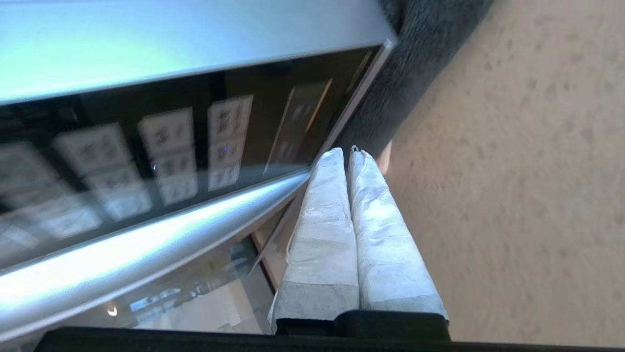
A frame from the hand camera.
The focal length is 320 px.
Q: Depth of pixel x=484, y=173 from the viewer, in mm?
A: 133 millimeters
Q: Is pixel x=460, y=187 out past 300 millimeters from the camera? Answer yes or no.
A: No
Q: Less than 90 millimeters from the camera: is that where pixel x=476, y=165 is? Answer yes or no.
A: No
